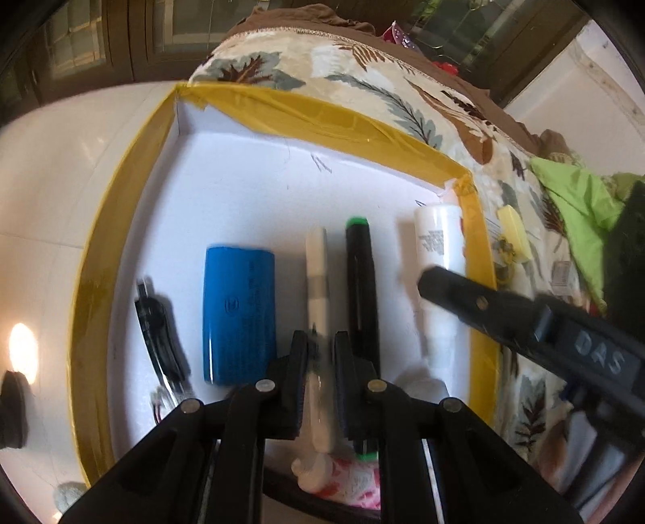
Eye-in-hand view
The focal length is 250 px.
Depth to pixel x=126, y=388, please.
About 8.9cm.
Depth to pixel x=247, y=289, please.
About 10.9cm.
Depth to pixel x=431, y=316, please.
About 12.8cm.
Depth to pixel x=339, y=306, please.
About 13.9cm.
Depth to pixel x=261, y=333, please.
About 10.7cm.
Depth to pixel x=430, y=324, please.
About 12.9cm.
